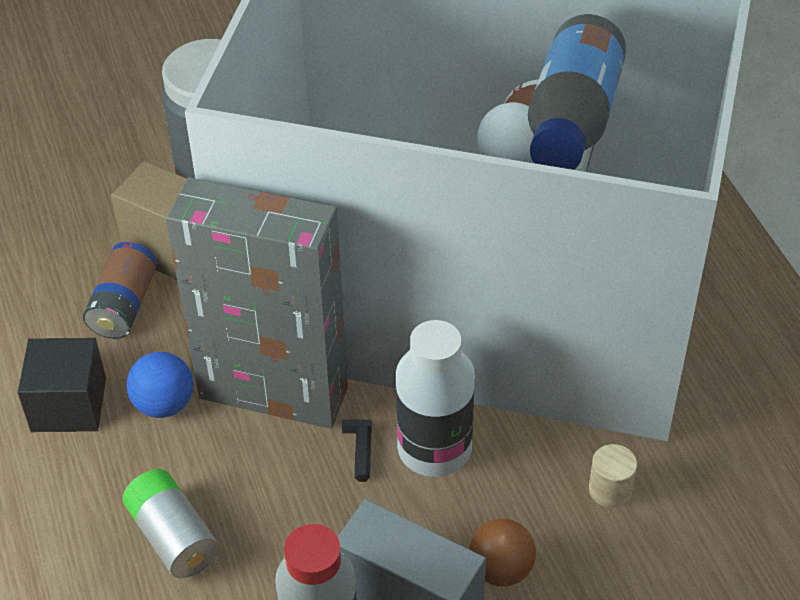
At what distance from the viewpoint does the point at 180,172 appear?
105.8 cm

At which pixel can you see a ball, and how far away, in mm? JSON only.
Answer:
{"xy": [506, 133], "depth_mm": 911}

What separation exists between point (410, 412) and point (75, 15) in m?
0.538

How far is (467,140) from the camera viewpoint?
1.097 meters

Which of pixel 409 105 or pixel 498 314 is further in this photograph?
pixel 409 105

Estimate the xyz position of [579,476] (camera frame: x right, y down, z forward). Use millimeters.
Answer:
(113, 111, 963)

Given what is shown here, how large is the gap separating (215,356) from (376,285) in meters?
0.115

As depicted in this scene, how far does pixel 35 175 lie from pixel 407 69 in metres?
0.299

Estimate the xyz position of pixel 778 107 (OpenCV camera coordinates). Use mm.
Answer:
(531, -270, 2143)

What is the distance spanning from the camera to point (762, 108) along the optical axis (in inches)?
84.34

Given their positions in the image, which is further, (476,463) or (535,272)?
(476,463)

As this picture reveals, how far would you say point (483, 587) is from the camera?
888mm

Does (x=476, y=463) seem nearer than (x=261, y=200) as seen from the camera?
No

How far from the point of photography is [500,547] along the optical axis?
885mm

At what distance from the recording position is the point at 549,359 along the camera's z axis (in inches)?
37.31

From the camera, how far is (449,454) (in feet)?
3.111

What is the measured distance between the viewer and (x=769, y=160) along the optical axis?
81.66 inches

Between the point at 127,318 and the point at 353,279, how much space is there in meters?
0.178
